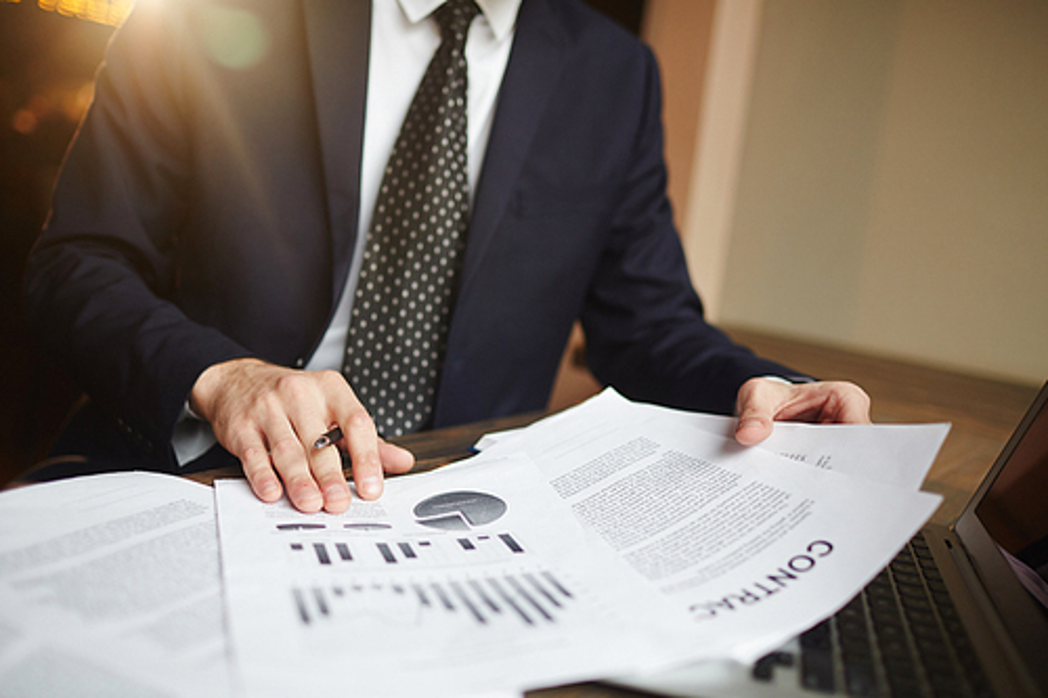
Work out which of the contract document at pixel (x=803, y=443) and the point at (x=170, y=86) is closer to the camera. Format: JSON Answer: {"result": "contract document at pixel (x=803, y=443)"}
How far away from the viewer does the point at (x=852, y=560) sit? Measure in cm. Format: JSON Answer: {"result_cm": 43.9}
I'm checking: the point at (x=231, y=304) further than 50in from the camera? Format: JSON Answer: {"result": false}
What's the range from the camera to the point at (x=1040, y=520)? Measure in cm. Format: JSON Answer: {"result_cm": 48.3}
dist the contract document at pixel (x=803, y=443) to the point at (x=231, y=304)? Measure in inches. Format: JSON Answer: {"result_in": 21.9}
